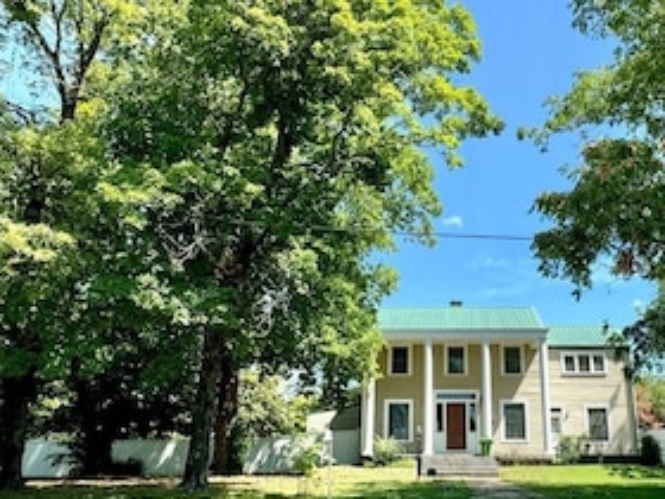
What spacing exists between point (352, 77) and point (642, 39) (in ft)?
20.3

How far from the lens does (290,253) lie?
16.2 metres

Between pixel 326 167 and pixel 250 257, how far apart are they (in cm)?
277

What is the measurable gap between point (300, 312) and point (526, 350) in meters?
14.8

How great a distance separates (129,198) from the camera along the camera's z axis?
13.5m

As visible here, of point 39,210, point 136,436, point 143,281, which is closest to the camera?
point 143,281

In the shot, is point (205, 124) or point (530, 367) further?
point (530, 367)

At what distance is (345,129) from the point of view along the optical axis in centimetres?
1634

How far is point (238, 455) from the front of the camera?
84.2 ft

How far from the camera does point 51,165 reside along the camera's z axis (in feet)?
50.9

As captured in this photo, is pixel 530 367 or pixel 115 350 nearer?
pixel 115 350

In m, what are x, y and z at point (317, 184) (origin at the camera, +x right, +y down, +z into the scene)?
(-0.26, -1.46, 16.21)

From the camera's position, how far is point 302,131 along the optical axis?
16.7 metres

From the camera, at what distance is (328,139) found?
55.0 feet

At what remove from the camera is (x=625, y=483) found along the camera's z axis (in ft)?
56.2

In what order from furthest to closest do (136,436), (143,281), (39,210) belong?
(136,436) > (39,210) > (143,281)

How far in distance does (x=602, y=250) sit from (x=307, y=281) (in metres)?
6.88

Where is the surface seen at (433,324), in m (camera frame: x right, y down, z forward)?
(4.30, 3.15, 28.71)

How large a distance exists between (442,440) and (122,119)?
697 inches

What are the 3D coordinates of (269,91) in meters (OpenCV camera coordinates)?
(-1.31, -3.52, 16.33)

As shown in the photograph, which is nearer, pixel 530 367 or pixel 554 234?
pixel 554 234

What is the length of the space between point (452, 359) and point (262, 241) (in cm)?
1462

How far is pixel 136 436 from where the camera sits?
27568 millimetres
